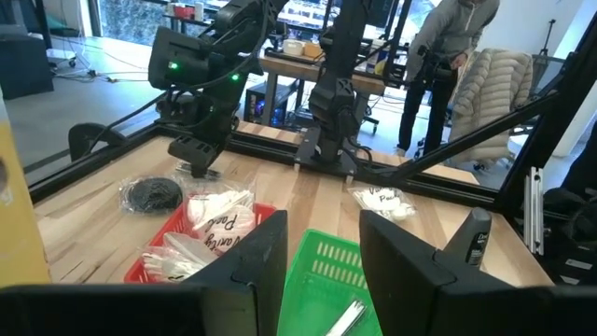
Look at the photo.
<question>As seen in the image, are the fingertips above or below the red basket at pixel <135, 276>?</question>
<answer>above</answer>
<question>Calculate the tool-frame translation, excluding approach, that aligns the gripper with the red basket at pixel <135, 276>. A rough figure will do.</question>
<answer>left: 6 in / down: 5 in</answer>
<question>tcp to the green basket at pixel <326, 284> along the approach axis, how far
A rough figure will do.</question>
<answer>8 in</answer>
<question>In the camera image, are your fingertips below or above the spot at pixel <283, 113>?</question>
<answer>below</answer>
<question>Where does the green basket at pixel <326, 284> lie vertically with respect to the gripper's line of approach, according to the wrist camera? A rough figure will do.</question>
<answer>down: 8 in</answer>
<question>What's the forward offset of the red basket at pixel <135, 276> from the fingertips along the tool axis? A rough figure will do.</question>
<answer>5 in</answer>
